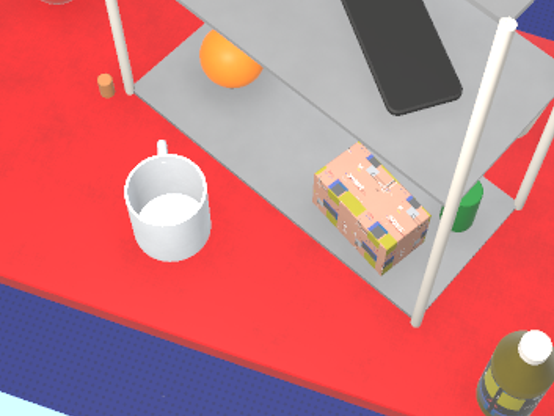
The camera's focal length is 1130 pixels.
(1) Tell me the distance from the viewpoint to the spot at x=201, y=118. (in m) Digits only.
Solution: 1.35
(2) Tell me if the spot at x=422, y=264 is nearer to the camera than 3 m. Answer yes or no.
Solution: yes
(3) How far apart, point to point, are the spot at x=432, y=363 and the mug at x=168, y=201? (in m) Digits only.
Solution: 0.35
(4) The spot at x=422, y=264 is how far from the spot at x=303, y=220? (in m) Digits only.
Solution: 0.14
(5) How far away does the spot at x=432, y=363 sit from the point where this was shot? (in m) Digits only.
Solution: 1.23
